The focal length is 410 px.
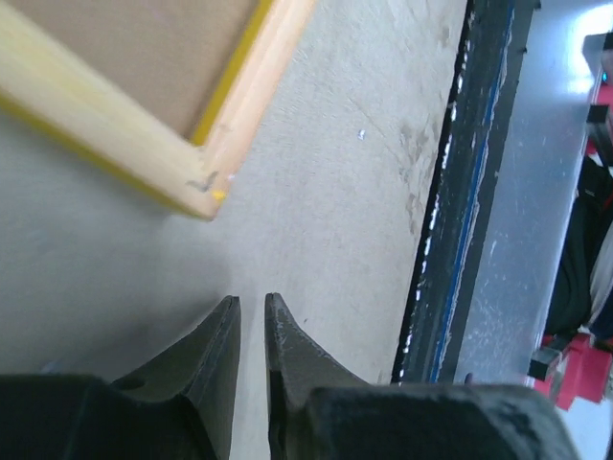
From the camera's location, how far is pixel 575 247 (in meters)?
0.938

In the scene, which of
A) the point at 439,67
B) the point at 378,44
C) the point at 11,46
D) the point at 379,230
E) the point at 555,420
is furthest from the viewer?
the point at 439,67

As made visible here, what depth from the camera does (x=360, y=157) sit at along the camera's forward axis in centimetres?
21.2

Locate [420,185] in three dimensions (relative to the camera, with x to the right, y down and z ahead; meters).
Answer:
(0.074, -0.029, 0.275)

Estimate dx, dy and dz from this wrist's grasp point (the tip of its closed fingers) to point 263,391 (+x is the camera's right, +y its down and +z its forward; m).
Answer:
(0.000, 0.046, 0.037)

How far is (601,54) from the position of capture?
2.214 ft

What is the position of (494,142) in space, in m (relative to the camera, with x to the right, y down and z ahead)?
(0.153, -0.071, 0.347)

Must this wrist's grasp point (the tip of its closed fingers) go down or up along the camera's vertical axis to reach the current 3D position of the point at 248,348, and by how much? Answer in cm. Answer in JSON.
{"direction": "down", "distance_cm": 2.3}

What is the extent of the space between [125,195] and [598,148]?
3.217 feet

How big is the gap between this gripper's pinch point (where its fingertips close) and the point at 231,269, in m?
0.017

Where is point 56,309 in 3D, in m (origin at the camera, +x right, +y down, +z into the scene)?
(-0.068, 0.021, 0.106)

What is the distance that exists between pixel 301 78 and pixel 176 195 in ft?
0.270

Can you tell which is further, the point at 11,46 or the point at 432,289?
the point at 432,289

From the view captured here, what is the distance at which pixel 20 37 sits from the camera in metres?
0.081

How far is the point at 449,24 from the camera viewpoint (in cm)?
26.5

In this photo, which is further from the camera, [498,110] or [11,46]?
[498,110]

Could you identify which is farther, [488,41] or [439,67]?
[488,41]

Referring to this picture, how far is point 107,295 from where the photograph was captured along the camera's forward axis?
11.7 cm

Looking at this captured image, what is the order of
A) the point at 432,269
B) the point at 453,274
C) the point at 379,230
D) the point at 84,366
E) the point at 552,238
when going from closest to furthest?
1. the point at 84,366
2. the point at 379,230
3. the point at 432,269
4. the point at 453,274
5. the point at 552,238

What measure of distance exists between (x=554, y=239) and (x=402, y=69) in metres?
0.541

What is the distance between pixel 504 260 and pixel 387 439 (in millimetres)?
460

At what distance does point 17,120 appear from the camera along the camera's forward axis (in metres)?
0.092

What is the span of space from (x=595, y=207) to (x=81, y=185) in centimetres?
111.1

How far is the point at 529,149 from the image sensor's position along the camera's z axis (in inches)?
17.41

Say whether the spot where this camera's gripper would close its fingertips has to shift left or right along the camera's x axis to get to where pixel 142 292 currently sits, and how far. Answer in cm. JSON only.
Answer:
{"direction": "left", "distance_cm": 3.3}

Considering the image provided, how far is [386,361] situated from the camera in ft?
0.933

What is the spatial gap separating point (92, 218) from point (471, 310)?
0.354 metres
